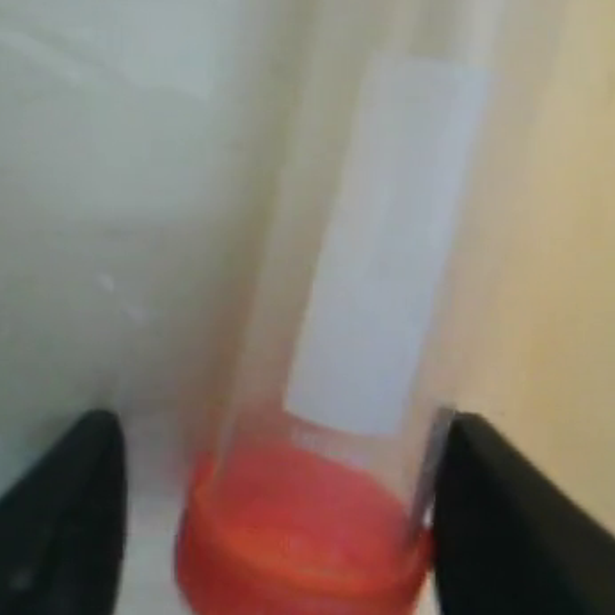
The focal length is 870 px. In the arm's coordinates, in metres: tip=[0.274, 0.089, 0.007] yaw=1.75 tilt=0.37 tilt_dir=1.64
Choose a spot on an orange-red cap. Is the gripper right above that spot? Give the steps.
Orange-red cap: at (301, 583)
Where the gripper would land: (284, 477)
Gap right in the image ≈ -0.006 m
Gap up in the image ≈ 0.002 m
Image right, in the arm's axes = (cos(yaw), sin(yaw)) = (cos(1.75), sin(1.75)) = (-0.178, 0.984)
Image up, in the arm's axes = (-sin(yaw), cos(yaw)) = (-0.984, -0.178)
Move = gap right × image right + gap up × image up = -0.006 × (-0.178, 0.984) + 0.002 × (-0.984, -0.178) = (-0.001, -0.006) m
Goal = tip + move = (0.274, 0.089) + (-0.001, -0.006) = (0.273, 0.083) m
Distance to move = √((-0.001)² + (-0.006)²) = 0.006 m
Lined up (within 0.02 m)? 0.006 < 0.02, so yes
